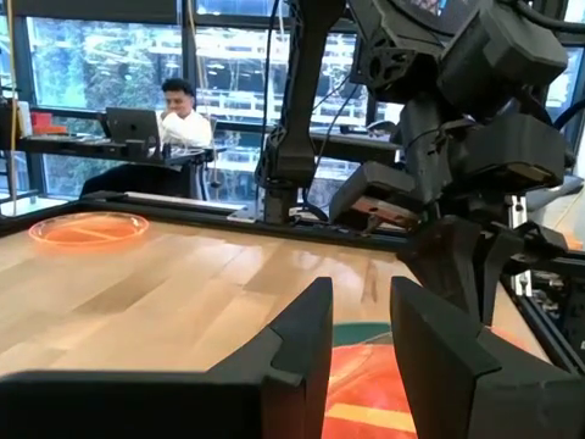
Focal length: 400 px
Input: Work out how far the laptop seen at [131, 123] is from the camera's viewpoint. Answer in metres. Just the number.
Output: 2.29
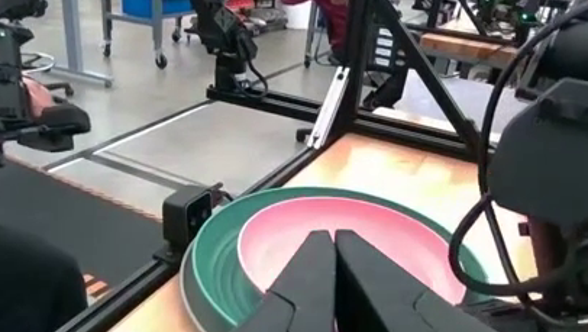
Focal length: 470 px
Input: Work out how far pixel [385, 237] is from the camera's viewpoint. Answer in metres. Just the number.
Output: 0.47
